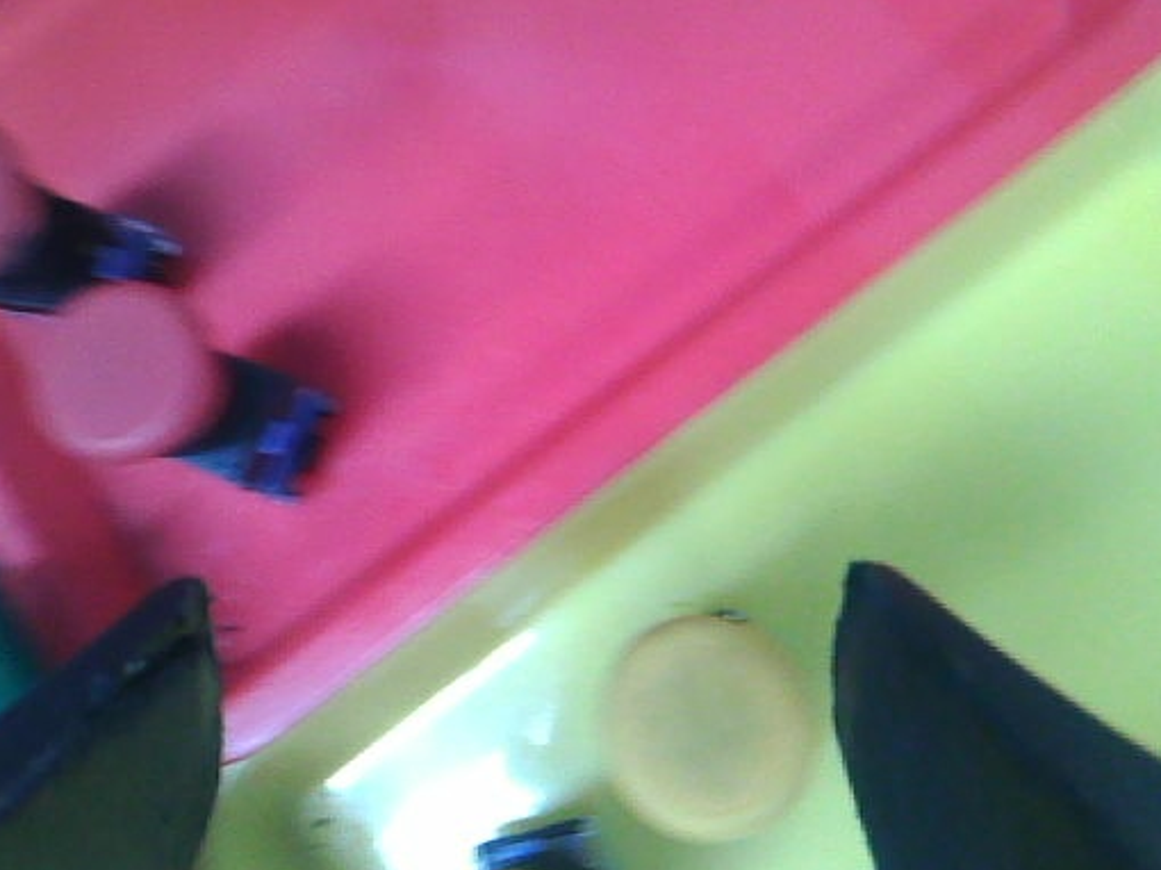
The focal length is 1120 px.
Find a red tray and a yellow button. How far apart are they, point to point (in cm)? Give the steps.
Red tray: pixel (515, 128), depth ≈ 30.8 cm
Yellow button: pixel (706, 718), depth ≈ 19.8 cm
Gap in the image plane ≈ 13.0 cm
Depth gap = 30.8 − 19.8 = 11.0 cm
Total distance = √(gap in the image plane² + depth gap²) = √(13.0² + 11.0²) = 17.0 cm
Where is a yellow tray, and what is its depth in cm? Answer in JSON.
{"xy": [1020, 424], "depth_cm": 27.2}
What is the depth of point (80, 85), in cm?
33.6
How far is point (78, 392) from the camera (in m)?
0.227
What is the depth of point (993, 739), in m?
0.082
